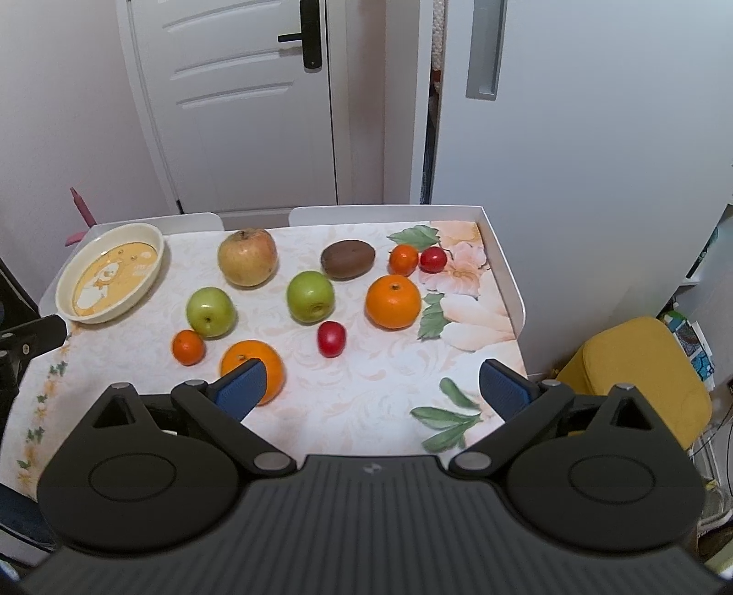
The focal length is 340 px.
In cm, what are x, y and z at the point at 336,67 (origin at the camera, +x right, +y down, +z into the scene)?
(-12.0, -76.3, 104.6)

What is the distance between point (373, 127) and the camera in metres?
1.226

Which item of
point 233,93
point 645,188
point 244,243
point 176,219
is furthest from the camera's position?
point 233,93

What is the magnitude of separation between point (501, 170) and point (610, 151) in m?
0.223

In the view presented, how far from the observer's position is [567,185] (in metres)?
0.520

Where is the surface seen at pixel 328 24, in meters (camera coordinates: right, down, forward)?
(-0.143, -0.882, 0.919)

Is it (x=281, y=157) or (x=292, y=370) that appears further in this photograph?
(x=281, y=157)

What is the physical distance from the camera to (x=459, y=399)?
304 millimetres

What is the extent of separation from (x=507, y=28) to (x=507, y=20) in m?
0.012

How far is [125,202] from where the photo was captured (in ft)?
3.572

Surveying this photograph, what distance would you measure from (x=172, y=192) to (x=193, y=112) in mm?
426

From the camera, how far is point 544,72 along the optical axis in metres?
0.378

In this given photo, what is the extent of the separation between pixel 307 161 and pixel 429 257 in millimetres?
1074

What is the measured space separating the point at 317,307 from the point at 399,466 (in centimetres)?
30.0

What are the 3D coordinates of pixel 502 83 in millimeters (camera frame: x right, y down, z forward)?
(187, -281, 399)

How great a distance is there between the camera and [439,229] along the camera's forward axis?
18.67 inches

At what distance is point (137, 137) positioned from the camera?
3.606 ft

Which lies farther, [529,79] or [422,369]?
[529,79]

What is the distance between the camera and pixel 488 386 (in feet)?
0.402

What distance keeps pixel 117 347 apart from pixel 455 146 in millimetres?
547

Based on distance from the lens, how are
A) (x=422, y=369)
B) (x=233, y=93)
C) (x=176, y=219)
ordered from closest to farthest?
(x=422, y=369) < (x=176, y=219) < (x=233, y=93)

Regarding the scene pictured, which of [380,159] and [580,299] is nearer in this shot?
[580,299]

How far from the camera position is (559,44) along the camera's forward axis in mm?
342
